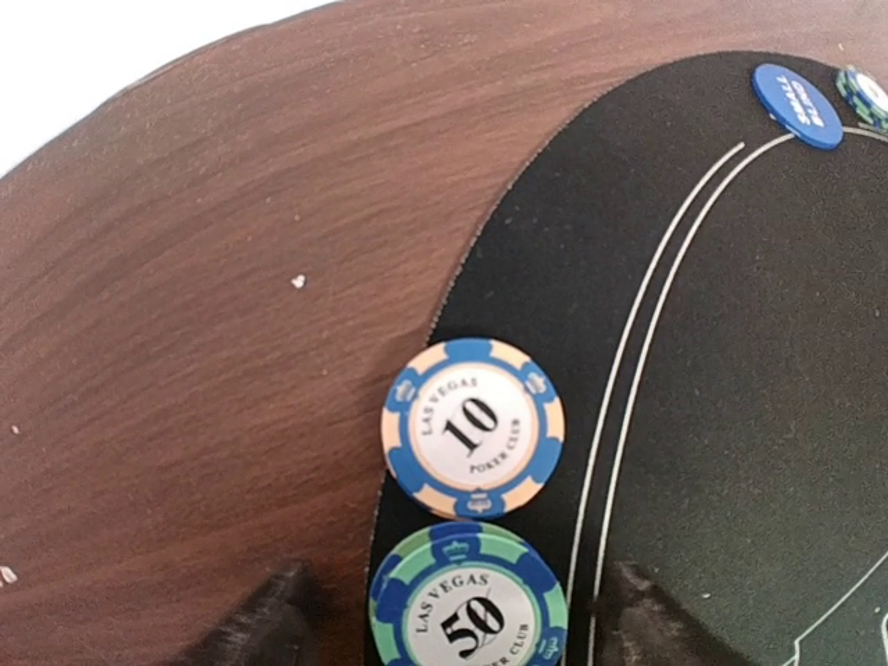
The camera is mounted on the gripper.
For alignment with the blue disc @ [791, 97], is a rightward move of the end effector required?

Yep.

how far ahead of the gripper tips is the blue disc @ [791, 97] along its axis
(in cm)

11.8 cm.

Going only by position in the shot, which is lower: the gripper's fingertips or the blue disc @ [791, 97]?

The gripper's fingertips.

